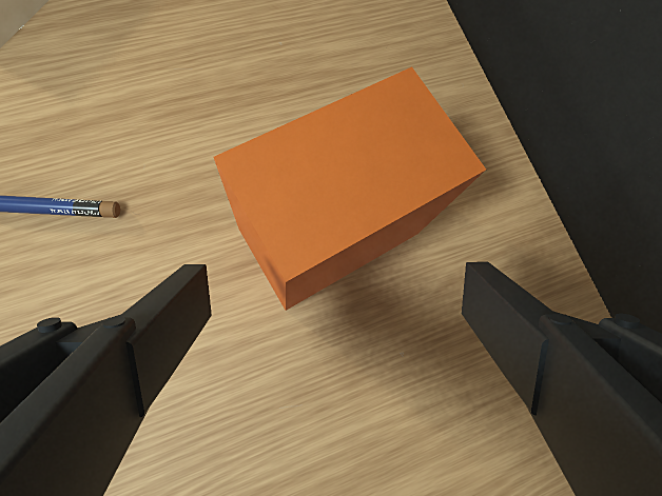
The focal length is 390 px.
In this photo, of the block at x=345, y=183 and the pen at x=56, y=206, the more distant one is the pen.
From the lens, the surface at x=1, y=170 is about 24.8 centimetres away.
Looking at the surface at x=560, y=73 and the surface at x=294, y=477, the camera sits closer to the surface at x=294, y=477.
Seen from the camera, the surface at x=410, y=117 lies at a depth of 18.0 centimetres.
Along the camera's viewing axis, the surface at x=224, y=253 is 24.9 centimetres out.
